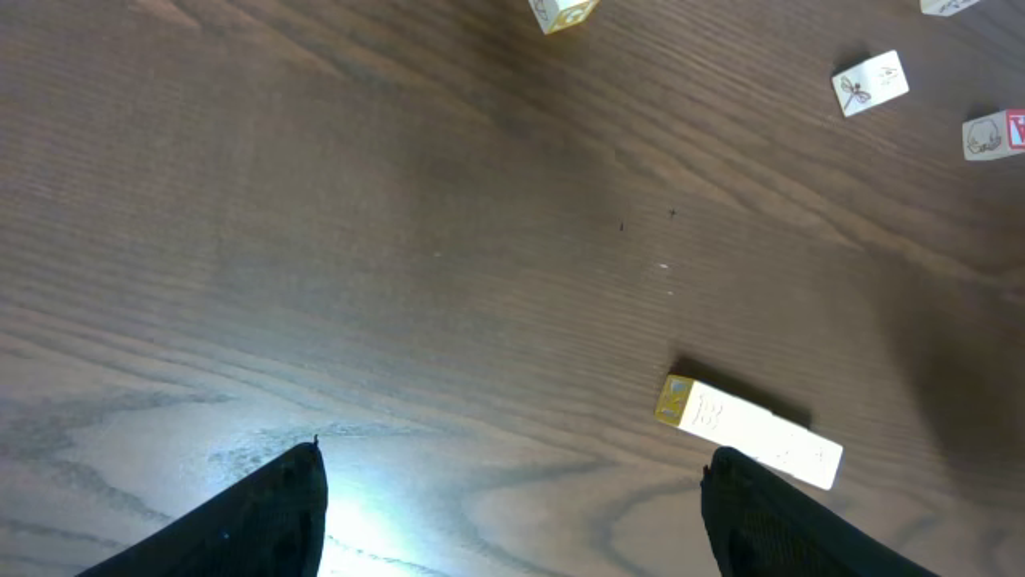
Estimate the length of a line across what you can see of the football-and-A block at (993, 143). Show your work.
True size: about 3.3 cm
Edge pixels: (993, 114), (993, 159)
Size in the image = 159 - 114 = 45 px
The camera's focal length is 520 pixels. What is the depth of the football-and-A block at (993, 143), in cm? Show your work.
Distance = focal length * true size / size in the image = 520 * 3.3 / 45 = 38.1 cm
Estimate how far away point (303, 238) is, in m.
0.28
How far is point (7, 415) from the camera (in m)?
0.24
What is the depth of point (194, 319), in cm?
26.3
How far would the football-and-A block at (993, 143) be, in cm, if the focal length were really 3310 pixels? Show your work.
Distance = focal length * true size / size in the image = 3310 * 3.3 / 45 = 242.7 cm
